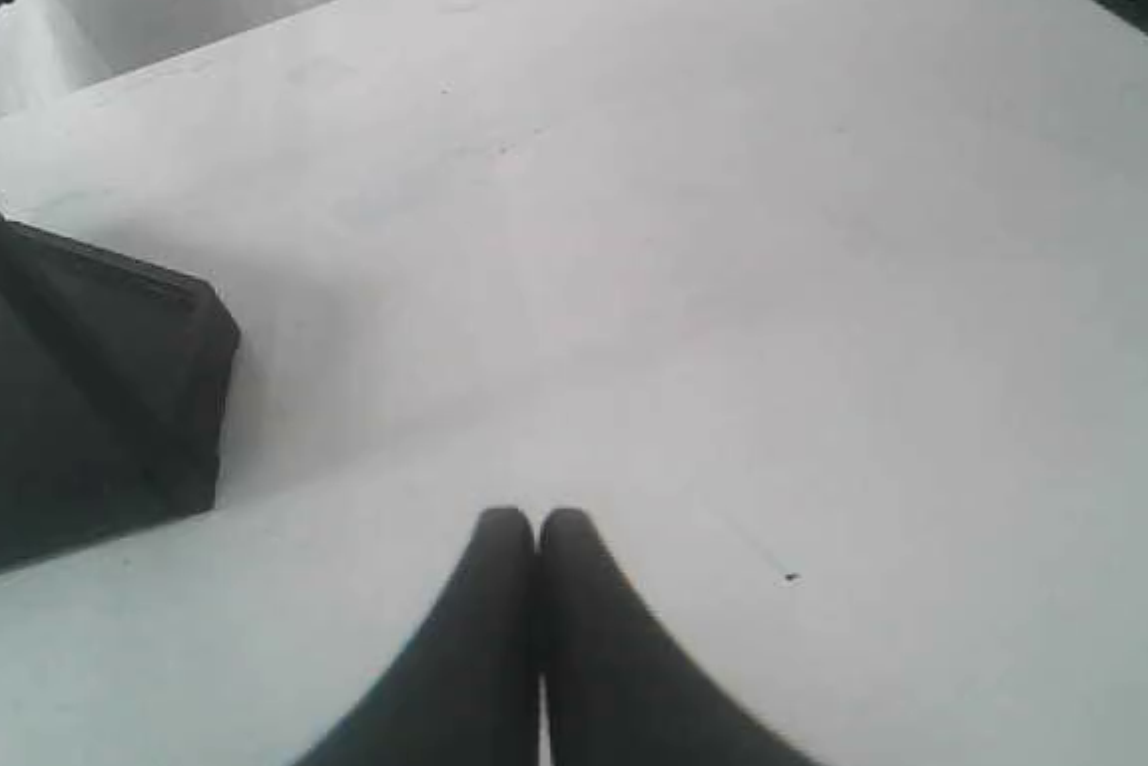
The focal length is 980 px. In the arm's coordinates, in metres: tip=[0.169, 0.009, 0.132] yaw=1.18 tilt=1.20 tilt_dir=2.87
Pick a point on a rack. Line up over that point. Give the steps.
Rack: pixel (80, 366)
Spot straight below the gripper: below the picture
Gap right in the picture: about -0.158 m
Gap up in the picture: about 0.150 m
Picture right, in the arm's axes = (cos(yaw), sin(yaw)) = (cos(1.18), sin(1.18)) = (0.381, 0.925)
Picture up, in the arm's axes = (-sin(yaw), cos(yaw)) = (-0.925, 0.381)
Move = gap right * picture right + gap up * picture up = -0.158 * (0.381, 0.925) + 0.150 * (-0.925, 0.381) = (-0.199, -0.089) m
Goal = tip + move = (0.169, 0.009) + (-0.199, -0.089) = (-0.030, -0.080) m
Length of the move = sqrt((-0.199)^2 + (-0.089)^2) = 0.218 m
Lined up before the move (within 0.02 m)? 0.218 >= 0.02, so no
